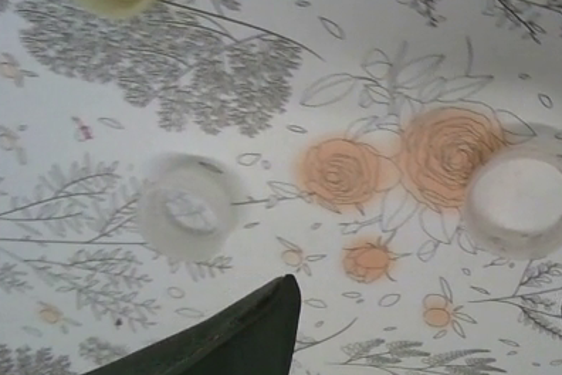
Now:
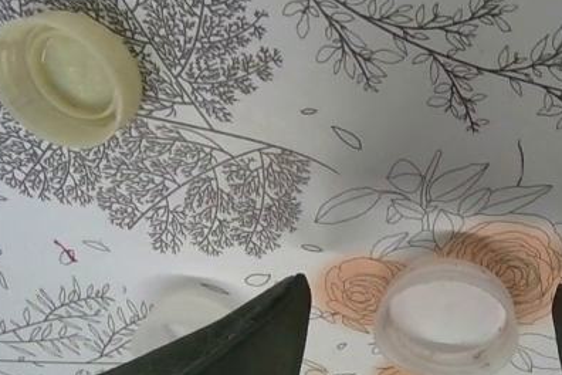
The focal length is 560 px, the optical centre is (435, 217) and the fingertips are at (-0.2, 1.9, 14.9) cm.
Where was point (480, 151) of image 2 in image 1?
[437, 43]
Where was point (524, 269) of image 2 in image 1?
[470, 153]
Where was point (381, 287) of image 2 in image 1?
[352, 168]
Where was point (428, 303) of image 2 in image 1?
[392, 185]
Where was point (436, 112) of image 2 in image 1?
[404, 9]
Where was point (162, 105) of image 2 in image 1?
out of view
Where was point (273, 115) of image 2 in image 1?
[273, 6]
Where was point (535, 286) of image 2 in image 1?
[479, 168]
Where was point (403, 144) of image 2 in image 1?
[377, 35]
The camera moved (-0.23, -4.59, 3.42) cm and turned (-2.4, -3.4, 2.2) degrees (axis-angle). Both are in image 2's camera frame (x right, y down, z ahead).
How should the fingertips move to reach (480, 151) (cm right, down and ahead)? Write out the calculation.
In image 1: (437, 43)
Lens distortion: small
Corrected for the turn = (437, 43) rotated by (2.4, 3.4, -2.2) degrees = (463, 16)
Shift in y = 16 - 151 = -135 px
Pixels from centre = 16 - 217 = -201 px
Depth = (focal length * move down - pixels from centre * move ahead) / shift = (560 * (-4.59) - (-201) * 3.42) / (-135) = (-2570.4 - (-687.42)) / (-135) = -1882.98 / (-135) = 13.9 cm
Right of the camera = (x - centre x) * depth / focal length = (480 - 435) * 13.9 / 560 = 1.1 cm
Down from the camera = (y - centre y) * depth / focal length = (151 - 217) * 13.9 / 560 = -1.6 cm
Offset = (right, down, depth) - fingertips = (1.1, -1.6, 13.9) - (-0.2, 1.9, 14.9) = (1.3, -3.5, -1.0) cm
If I closed now, would that point be between the fingertips? no
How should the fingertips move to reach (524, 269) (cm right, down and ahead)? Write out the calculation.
In image 1: (470, 153)
Lens distortion: small
Corrected for the turn = (470, 153) rotated by (2.4, 3.4, -2.2) degrees = (501, 127)
Shift in y = 127 - 269 = -142 px
Pixels from centre = 127 - 217 = -90 px
Depth = (focal length * move down - pixels from centre * move ahead) / shift = (560 * (-4.59) - (-90) * 3.42) / (-142) = (-2570.4 - (-307.8)) / (-142) = -2262.6 / (-142) = 15.9 cm
Right of the camera = (x - centre x) * depth / focal length = (524 - 435) * 15.9 / 560 = 2.5 cm
Down from the camera = (y - centre y) * depth / focal length = (269 - 217) * 15.9 / 560 = 1.5 cm
Offset = (right, down, depth) - fingertips = (2.5, 1.5, 15.9) - (-0.2, 1.9, 14.9) = (2.7, -0.4, 1.0) cm
If I closed now, would that point be between the fingertips? maybe
